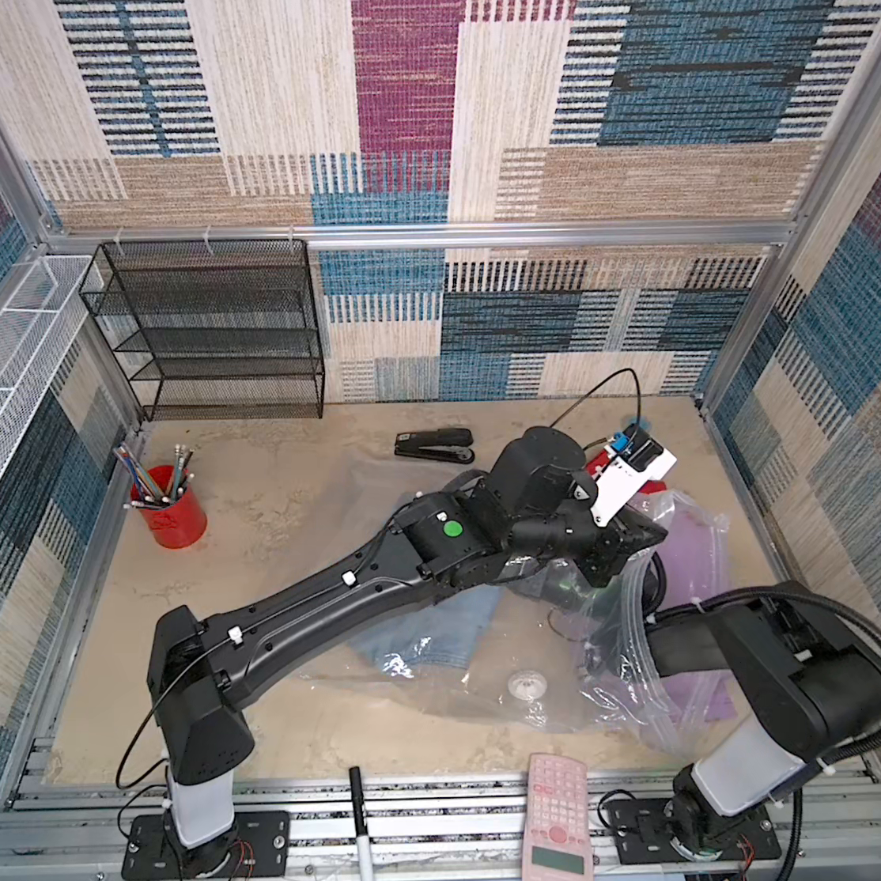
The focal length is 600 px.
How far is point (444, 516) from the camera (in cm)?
50.8
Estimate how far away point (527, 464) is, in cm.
47.9
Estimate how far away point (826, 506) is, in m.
0.937
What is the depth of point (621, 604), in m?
0.658
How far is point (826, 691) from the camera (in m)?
0.469
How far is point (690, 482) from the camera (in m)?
1.114
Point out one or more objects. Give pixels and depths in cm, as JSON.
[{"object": "lilac folded garment", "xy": [698, 560], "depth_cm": 77.3}, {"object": "clear plastic vacuum bag", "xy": [547, 641], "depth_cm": 79.7}, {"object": "blue folded garment", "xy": [444, 633], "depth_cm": 81.0}, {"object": "black stapler", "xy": [416, 444], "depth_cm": 112.7}, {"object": "pens in cup", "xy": [151, 499], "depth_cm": 89.2}, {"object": "pink calculator", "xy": [556, 798], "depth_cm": 76.7}]
